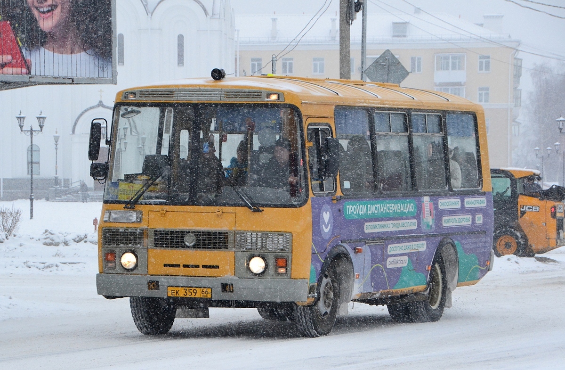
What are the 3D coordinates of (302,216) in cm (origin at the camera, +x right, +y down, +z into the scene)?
(20, 31, 997)

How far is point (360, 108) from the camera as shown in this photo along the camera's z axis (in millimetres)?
11578

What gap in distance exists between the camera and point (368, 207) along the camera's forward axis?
11.5 m

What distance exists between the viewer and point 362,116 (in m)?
11.6

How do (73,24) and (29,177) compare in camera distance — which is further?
(29,177)

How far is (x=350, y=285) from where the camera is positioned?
11.2m

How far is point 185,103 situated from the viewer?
10.4m

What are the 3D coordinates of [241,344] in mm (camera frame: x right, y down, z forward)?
(-404, 1562, 9914)

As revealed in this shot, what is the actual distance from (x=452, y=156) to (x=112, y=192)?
523 centimetres

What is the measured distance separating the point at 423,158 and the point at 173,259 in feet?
13.7

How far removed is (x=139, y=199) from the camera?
10203 millimetres

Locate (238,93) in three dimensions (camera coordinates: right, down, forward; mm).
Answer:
(-441, -930, 10227)

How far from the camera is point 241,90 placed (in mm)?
10227

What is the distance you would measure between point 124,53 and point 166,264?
5654cm

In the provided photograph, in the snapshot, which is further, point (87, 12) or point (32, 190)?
point (32, 190)

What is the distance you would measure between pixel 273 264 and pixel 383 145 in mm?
2742

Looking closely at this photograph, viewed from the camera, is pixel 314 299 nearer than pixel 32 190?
Yes

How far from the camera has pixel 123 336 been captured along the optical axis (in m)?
10.8

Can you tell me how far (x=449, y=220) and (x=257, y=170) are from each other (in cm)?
425

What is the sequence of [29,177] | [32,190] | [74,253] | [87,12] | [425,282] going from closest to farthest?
[425,282], [87,12], [74,253], [32,190], [29,177]

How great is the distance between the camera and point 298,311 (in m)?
10.4

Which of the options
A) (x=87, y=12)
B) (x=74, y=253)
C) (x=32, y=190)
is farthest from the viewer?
(x=32, y=190)

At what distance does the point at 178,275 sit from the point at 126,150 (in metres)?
1.40
